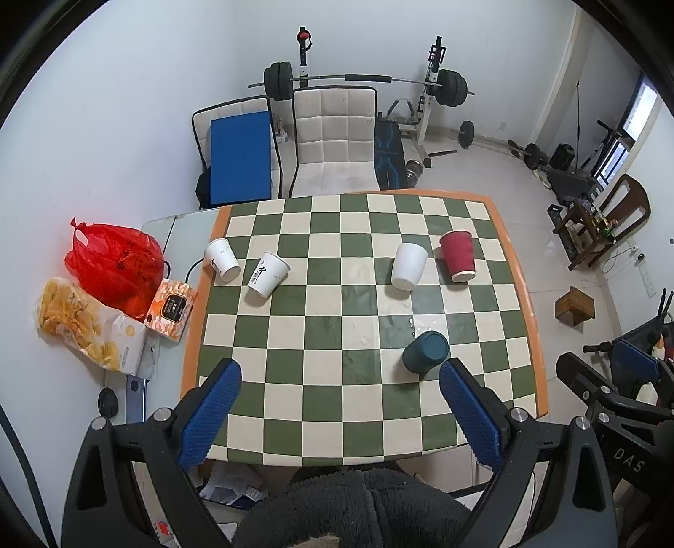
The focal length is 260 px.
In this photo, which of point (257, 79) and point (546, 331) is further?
point (257, 79)

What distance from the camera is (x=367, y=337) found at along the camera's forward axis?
0.54 metres

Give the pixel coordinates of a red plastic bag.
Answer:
(113, 263)

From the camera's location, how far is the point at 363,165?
124.2 cm

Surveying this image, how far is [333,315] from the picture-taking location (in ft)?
1.85

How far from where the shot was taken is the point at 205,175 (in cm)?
110.2

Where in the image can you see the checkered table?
(362, 426)

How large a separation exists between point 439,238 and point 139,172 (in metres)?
1.01

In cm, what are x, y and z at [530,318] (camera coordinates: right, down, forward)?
(51.2, 8.4, 54.8)

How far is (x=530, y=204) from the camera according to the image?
1.78 m

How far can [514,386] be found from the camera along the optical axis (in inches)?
18.74

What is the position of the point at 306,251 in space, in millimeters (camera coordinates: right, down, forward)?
(-82, -87, 639)

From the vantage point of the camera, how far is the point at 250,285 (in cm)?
54.0

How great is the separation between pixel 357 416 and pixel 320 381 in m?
0.10

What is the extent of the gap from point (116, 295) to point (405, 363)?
69.8 centimetres

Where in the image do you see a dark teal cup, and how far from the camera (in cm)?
(425, 352), 42.0 cm

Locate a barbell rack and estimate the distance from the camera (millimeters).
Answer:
(362, 78), 1415 millimeters

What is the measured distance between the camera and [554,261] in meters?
1.51

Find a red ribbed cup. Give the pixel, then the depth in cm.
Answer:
(457, 256), 56.2 cm

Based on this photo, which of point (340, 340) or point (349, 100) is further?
point (349, 100)

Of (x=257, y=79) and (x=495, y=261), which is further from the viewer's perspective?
(x=257, y=79)

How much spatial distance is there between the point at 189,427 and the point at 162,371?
0.59 m

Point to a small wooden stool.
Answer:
(574, 305)
